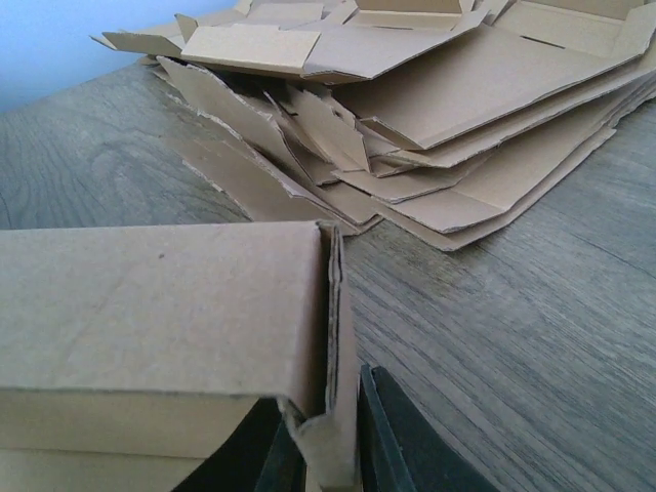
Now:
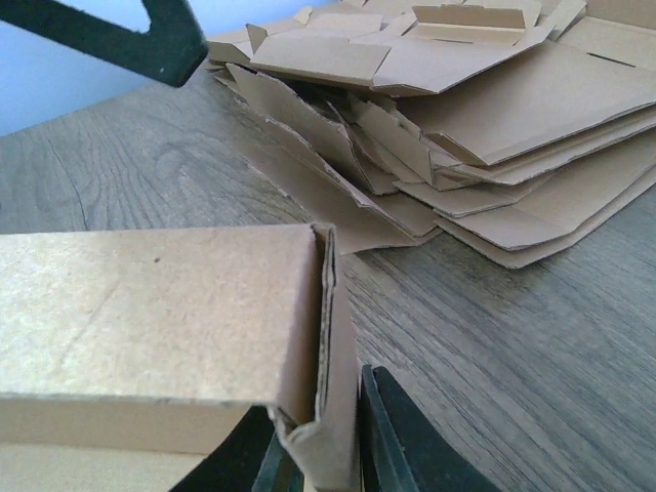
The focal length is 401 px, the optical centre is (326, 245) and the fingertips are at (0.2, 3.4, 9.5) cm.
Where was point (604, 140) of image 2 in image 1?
[534, 120]
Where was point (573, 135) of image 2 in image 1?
[506, 116]
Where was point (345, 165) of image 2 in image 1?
[278, 156]
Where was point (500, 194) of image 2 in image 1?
[438, 177]
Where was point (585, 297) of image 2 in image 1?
[520, 275]
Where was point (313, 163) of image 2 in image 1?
[247, 156]
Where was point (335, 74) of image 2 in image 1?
[266, 63]
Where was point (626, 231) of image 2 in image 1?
[558, 207]
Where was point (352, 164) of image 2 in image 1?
[285, 155]
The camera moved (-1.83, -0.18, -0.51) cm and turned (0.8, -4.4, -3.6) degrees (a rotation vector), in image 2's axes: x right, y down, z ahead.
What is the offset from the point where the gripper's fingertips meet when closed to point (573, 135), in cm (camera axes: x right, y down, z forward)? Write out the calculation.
Same point in image 1: (506, 116)
Lens distortion: small
With the camera's turn undone = (506, 116) rotated by (-0.8, 4.4, 3.6) degrees = (551, 130)
Disparity in x = 551 - 573 = -22 px
Pixels from centre = 551 - 326 = 225 px
Depth = (focal length * move right - pixels from centre * move ahead) / disparity = (401 * (-1.83) - 225 * (-0.51)) / (-22) = (-733.83 - (-114.75)) / (-22) = -619.08 / (-22) = 28.1 cm
Right of the camera ≈ 17.6 cm
Down from the camera ≈ -7.8 cm
From the fingertips = (right, down, depth) - fingertips = (17.6, -7.8, 28.1) - (0.2, 3.4, 9.5) = (17.4, -11.2, 18.6) cm
If I closed now, would that point be between the fingertips? no
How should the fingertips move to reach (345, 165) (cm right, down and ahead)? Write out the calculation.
Same point in image 1: (278, 156)
Lens distortion: small
With the camera's turn undone = (278, 156) rotated by (-0.8, 4.4, 3.6) degrees = (315, 160)
Disparity in x = 315 - 345 = -30 px
Pixels from centre = 315 - 326 = -11 px
Depth = (focal length * move right - pixels from centre * move ahead) / disparity = (401 * (-1.83) - (-11) * (-0.51)) / (-30) = (-733.83 - 5.61) / (-30) = -739.44 / (-30) = 24.6 cm
Right of the camera = (x - centre x) * depth / focal length = (345 - 326) * 24.6 / 401 = 1.2 cm
Down from the camera = (y - centre y) * depth / focal length = (165 - 245) * 24.6 / 401 = -4.9 cm
From the fingertips = (right, down, depth) - fingertips = (1.2, -4.9, 24.6) - (0.2, 3.4, 9.5) = (1.0, -8.3, 15.1) cm
If I closed now, would that point be between the fingertips? no
